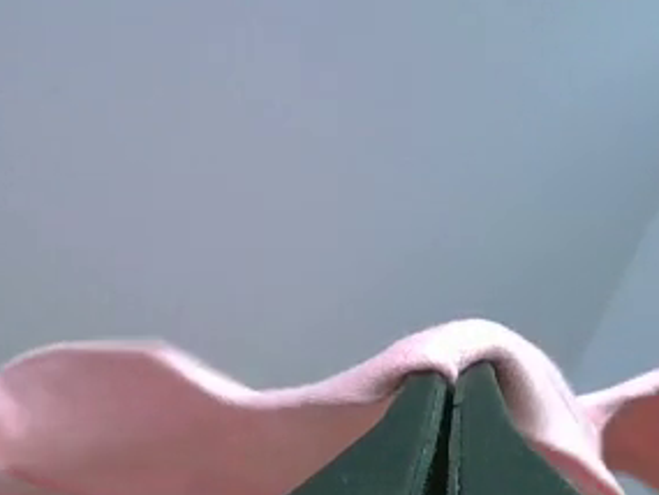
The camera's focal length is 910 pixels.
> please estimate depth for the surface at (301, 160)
81.7 centimeters
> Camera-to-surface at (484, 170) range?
91.0 centimeters
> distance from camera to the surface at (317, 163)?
82.5 centimeters
